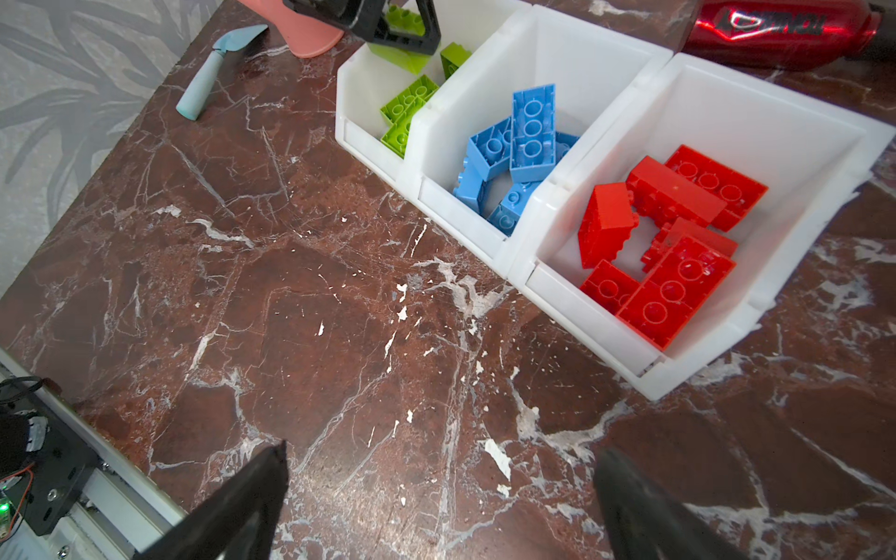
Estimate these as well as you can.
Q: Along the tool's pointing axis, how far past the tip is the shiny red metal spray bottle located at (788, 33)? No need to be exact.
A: about 24 cm
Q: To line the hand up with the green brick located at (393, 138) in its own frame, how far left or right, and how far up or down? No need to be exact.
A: left 4 cm, then up 7 cm
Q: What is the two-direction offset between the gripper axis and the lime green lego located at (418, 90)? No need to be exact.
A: left 2 cm, then up 11 cm
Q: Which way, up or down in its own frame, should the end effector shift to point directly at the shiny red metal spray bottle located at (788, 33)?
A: up
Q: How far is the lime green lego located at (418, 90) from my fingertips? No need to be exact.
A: about 36 cm
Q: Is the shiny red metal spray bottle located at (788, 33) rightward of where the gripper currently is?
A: yes
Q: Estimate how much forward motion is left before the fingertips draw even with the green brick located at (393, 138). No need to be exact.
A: about 29 cm
